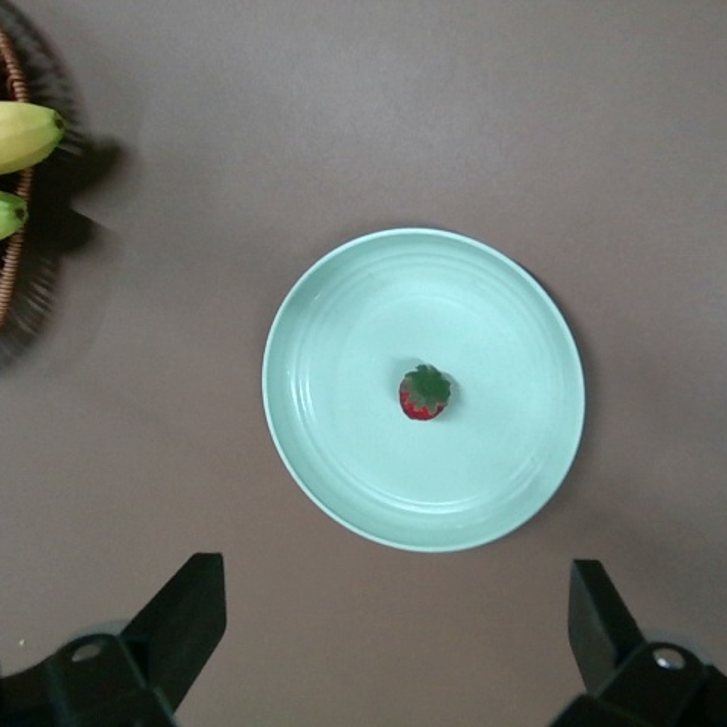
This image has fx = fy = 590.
The alignment correction needed for the small red strawberry located at (424, 390) in the end effector's frame is 0.4 cm right and 3.4 cm up.
In the photo, the pale mint-green plate located at (394, 302) is found to the left of the gripper.
The along-axis distance from the fingertips to the pale mint-green plate located at (394, 302) works out to 20.6 cm.
The gripper's remaining advance to be level with the small red strawberry located at (424, 390) is 18.5 cm.
